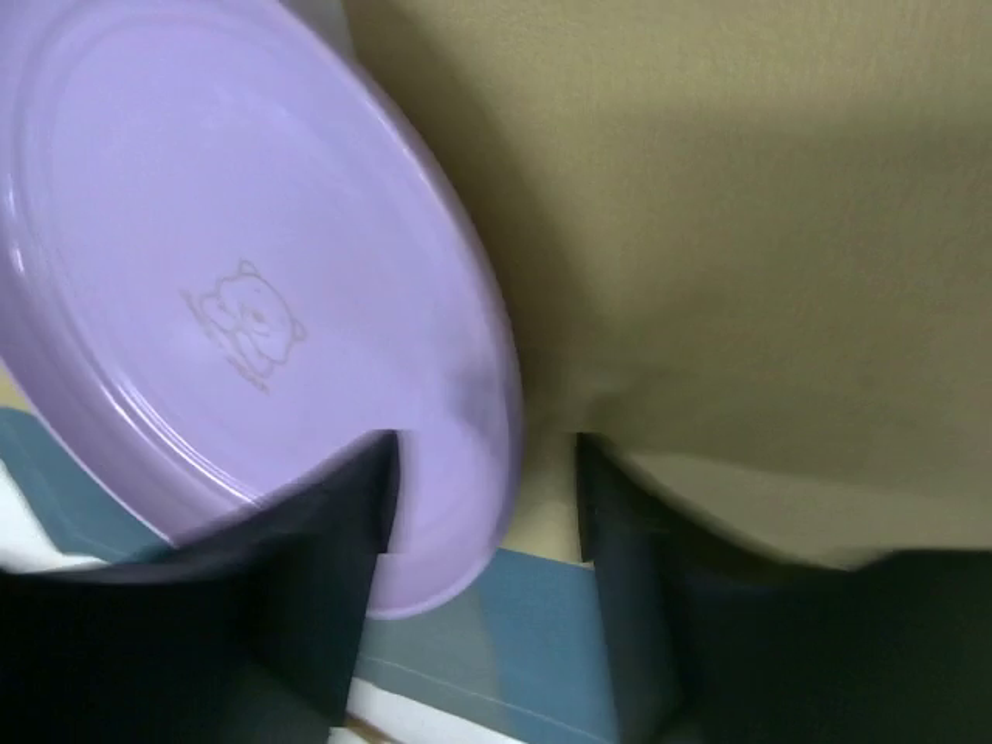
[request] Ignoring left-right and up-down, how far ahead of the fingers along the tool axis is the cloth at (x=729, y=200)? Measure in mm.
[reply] Roughly 12 mm
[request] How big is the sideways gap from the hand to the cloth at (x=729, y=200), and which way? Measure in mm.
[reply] Right by 45 mm
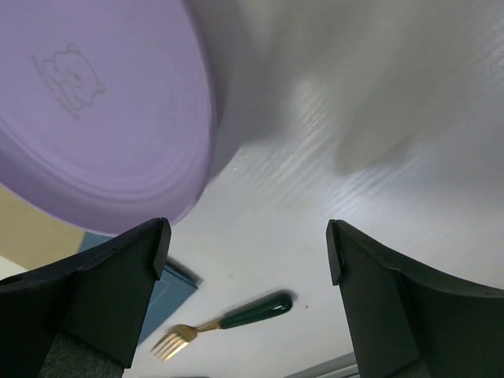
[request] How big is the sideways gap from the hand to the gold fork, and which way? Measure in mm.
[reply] Right by 20 mm
